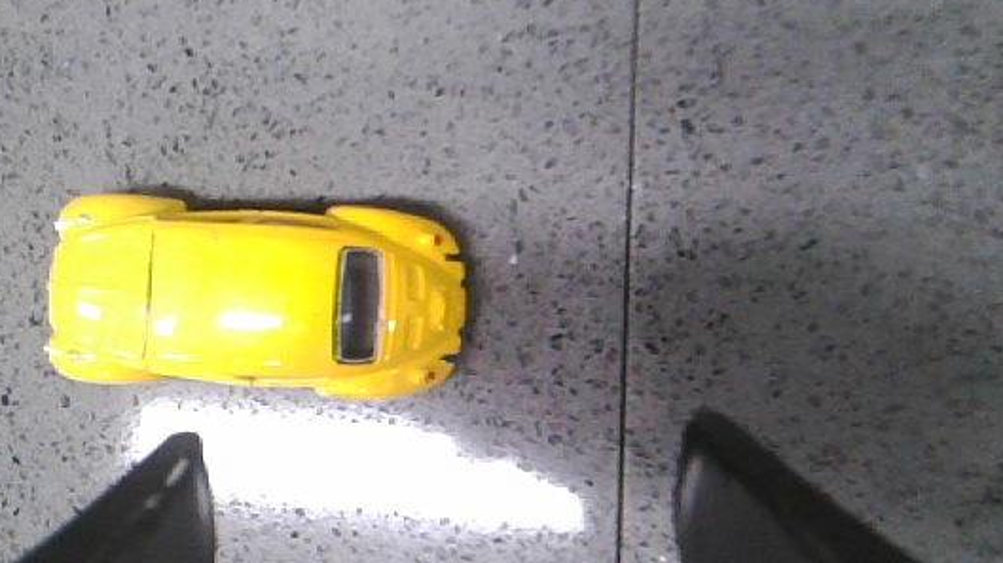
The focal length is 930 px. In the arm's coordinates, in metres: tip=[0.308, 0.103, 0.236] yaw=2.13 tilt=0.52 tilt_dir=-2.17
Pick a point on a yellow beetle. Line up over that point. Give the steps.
Yellow beetle: at (258, 298)
Spot straight below the gripper: (569, 419)
Error right in the image ~ -0.063 m
Error up in the image ~ 0.030 m
Image right, in the arm's axes = (cos(yaw), sin(yaw)) = (cos(2.13), sin(2.13)) = (-0.531, 0.848)
Image up, in the arm's axes = (-sin(yaw), cos(yaw)) = (-0.848, -0.531)
Move = error right * image right + error up * image up = -0.063 * (-0.531, 0.848) + 0.030 * (-0.848, -0.531) = (0.008, -0.069) m
Target = tip + move = (0.308, 0.103) + (0.008, -0.069) = (0.316, 0.034) m
Length of the move = sqrt(0.008**2 + (-0.069)**2) = 0.069 m
Lined up before the move (within 0.02 m)? 0.069 >= 0.02, so no
